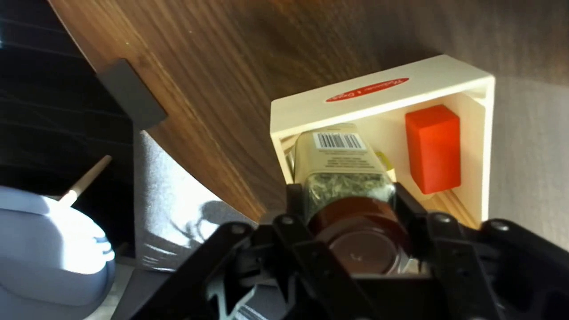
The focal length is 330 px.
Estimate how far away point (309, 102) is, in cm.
22.4
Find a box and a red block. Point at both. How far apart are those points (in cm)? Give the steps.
Box: at (370, 100), depth ≈ 20.0 cm
Red block: at (431, 123), depth ≈ 22.2 cm
Gap across the image ≈ 4.9 cm
Depth gap = 22.2 - 20.0 = 2.2 cm
Distance = √(gap across the image² + depth gap²) = √(4.9² + 2.2²) = 5.4 cm
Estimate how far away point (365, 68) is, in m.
0.24
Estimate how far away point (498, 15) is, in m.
0.23
